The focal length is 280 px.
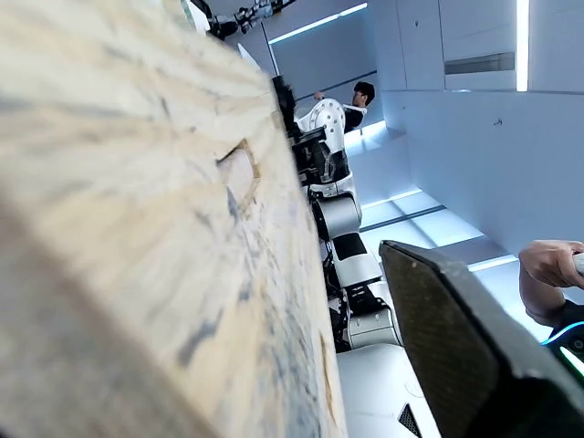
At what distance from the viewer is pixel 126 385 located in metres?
0.055

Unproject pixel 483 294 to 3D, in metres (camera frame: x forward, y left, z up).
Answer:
(0.062, -0.043, -0.014)

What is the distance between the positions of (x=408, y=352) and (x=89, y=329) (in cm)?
8.1

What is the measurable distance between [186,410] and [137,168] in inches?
2.40

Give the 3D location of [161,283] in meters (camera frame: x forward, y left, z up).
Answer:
(0.069, 0.032, -0.012)

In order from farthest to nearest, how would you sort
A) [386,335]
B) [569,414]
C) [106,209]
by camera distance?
[386,335]
[106,209]
[569,414]

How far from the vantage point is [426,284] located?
0.069 meters

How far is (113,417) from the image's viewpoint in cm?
5.0

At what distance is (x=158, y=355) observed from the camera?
61 millimetres

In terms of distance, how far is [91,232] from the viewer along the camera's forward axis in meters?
0.056

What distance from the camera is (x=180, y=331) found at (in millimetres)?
69

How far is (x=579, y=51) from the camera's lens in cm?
155.4

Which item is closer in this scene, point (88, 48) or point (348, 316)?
point (88, 48)

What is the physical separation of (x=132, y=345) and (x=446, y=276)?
71 millimetres

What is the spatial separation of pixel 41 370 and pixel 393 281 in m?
0.085

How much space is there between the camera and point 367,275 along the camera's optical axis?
41.2cm

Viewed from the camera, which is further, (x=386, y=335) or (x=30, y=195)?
(x=386, y=335)

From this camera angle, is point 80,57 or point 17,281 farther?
point 80,57

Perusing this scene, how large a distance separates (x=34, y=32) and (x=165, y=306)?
66 mm

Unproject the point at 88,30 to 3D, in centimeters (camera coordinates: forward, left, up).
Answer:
(7.3, 5.4, 5.4)

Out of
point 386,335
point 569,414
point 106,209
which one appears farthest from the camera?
point 386,335

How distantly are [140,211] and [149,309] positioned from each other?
25mm

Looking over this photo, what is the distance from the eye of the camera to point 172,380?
62mm
